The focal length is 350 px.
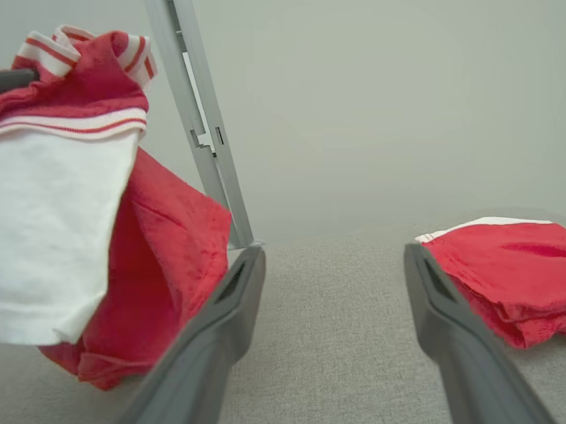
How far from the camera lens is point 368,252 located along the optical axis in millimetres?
419

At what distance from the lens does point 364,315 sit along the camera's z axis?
0.311 metres

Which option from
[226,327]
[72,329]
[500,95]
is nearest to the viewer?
[226,327]

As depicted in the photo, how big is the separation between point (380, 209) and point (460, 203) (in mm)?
181

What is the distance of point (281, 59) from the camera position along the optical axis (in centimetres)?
67.5

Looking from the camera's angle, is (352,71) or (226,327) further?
(352,71)

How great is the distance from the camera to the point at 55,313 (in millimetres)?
168

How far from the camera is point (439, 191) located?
750mm

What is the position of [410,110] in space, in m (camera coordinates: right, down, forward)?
(0.256, -0.203, 0.692)

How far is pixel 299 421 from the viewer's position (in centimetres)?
23.2

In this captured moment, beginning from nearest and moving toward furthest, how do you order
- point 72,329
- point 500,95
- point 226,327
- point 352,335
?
point 226,327, point 72,329, point 352,335, point 500,95

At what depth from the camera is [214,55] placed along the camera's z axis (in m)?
0.682

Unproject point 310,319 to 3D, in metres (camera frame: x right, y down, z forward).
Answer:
(0.026, 0.099, 0.322)

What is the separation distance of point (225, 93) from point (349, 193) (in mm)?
322

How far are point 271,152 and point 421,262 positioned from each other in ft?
2.177

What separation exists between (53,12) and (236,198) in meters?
0.468

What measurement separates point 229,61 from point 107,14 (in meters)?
0.228

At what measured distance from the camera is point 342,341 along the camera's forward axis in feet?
0.944

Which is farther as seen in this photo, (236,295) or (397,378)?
(397,378)

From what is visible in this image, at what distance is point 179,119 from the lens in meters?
0.738

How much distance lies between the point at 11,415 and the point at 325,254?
1.069 ft

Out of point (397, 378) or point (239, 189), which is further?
point (239, 189)

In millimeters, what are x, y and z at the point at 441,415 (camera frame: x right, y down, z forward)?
(103, 133, 213)
